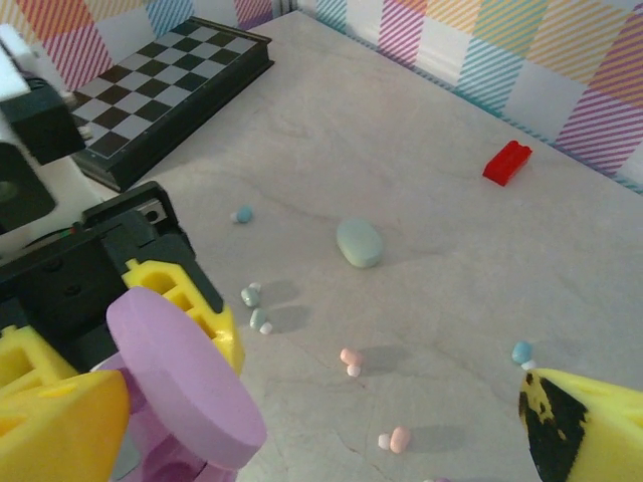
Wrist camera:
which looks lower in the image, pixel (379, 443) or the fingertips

Pixel (379, 443).

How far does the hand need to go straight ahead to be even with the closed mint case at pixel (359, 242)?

About 0.315 meters.

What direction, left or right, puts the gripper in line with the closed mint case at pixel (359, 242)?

Right.

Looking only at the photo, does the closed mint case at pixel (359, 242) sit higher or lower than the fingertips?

Higher.

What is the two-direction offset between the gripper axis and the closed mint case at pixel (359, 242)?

Right: 0.043 meters, down: 0.116 meters.

